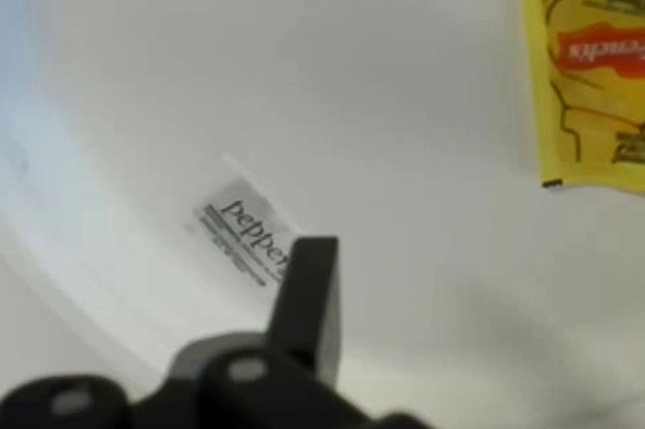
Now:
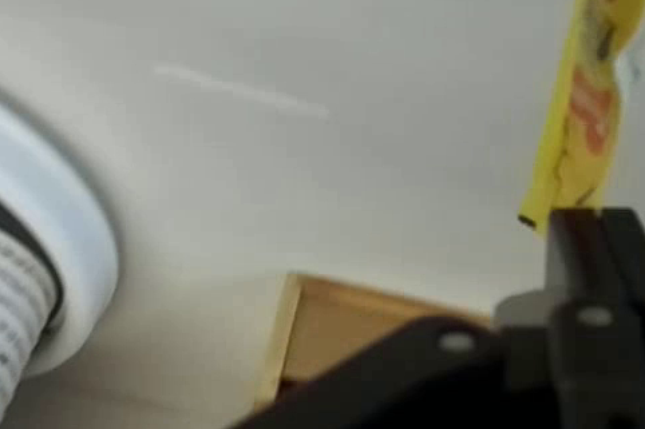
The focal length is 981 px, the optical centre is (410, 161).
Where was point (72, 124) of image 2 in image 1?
out of view
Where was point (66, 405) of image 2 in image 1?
out of view
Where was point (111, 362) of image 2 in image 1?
out of view
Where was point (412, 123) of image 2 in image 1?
out of view
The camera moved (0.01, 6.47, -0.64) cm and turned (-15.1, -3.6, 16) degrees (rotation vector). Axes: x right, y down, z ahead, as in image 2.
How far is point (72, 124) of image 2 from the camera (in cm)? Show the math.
Match in image 1: out of view, so can't triangulate
Depth ≈ 37.7 cm
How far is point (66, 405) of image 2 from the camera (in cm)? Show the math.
Match in image 1: out of view, so can't triangulate
Depth ≈ 52.8 cm
